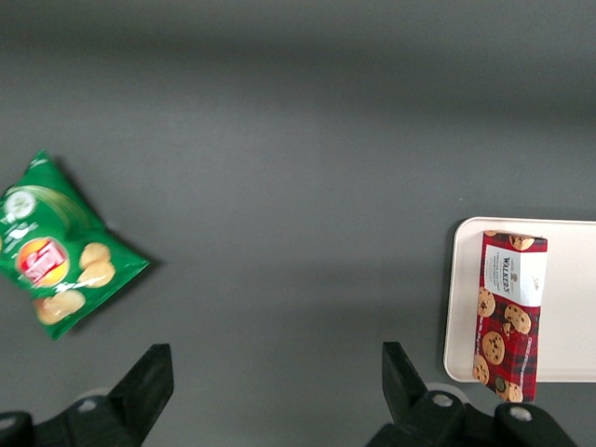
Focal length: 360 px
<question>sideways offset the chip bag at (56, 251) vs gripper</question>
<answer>That's 28.8 centimeters left.</answer>
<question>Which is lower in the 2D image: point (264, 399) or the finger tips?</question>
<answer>In the 2D image, point (264, 399) appears lower than the finger tips.</answer>
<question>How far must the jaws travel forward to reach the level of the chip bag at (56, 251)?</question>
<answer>Something like 28.2 centimeters.</answer>
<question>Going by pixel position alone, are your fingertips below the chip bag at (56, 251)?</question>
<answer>Yes.</answer>
